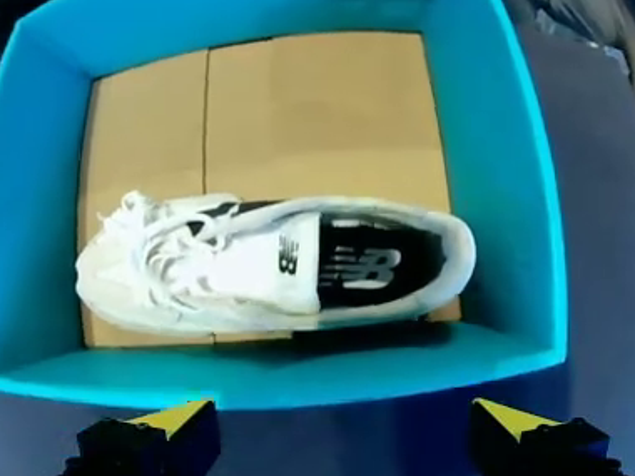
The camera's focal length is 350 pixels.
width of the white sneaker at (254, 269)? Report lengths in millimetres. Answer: 70 mm
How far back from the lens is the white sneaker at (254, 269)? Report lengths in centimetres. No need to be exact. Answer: 19 cm
